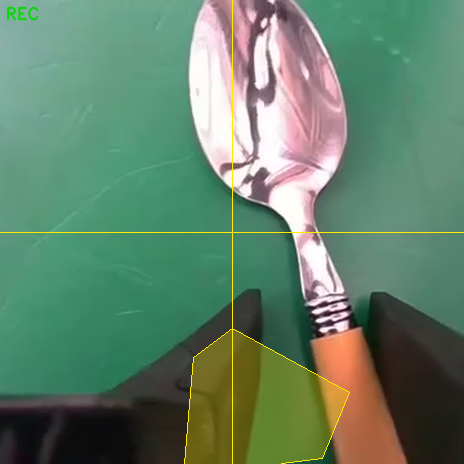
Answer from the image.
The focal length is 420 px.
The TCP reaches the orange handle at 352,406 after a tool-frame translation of six millimetres right, ten millimetres down and twenty-four millimetres back.
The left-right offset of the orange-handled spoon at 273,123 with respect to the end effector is eleven millimetres left.
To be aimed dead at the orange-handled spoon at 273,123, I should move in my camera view up.
